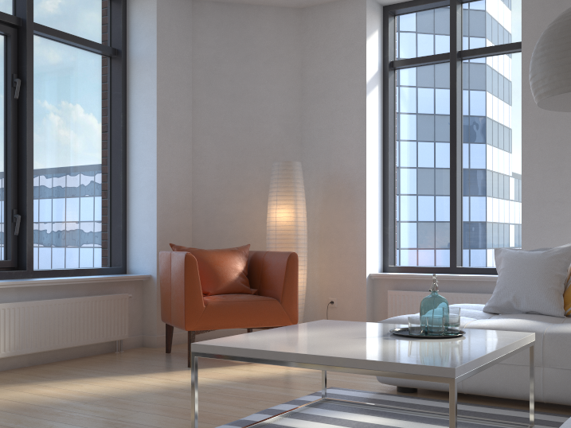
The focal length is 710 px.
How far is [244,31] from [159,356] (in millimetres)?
2963

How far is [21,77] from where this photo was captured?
5.22 meters

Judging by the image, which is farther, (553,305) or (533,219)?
(533,219)

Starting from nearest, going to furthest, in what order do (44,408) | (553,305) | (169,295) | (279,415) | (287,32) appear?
1. (279,415)
2. (44,408)
3. (553,305)
4. (169,295)
5. (287,32)

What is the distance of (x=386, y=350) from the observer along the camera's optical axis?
2617 mm

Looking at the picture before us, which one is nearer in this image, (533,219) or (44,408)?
(44,408)

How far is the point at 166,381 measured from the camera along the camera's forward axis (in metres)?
4.32

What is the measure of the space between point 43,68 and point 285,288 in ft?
8.25

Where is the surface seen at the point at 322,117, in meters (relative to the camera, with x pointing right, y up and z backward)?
(0.33, 0.86, -6.34)

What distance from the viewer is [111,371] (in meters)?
4.68

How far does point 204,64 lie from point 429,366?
4553 millimetres

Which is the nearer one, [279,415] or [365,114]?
[279,415]

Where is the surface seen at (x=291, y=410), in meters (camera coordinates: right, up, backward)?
(0.03, -0.96, -3.41)

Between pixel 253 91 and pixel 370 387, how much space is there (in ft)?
10.4

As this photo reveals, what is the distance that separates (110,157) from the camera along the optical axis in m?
6.03

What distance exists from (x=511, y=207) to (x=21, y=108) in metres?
3.94

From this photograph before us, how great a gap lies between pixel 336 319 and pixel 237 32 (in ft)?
8.85

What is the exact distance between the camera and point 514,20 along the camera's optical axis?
5.93 metres

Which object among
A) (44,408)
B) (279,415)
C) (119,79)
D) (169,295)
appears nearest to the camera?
(279,415)

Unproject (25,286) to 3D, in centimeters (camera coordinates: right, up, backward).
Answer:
(-180, -51, -489)

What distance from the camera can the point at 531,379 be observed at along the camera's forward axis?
3.14 m

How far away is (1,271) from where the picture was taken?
495cm

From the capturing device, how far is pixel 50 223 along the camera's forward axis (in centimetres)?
548
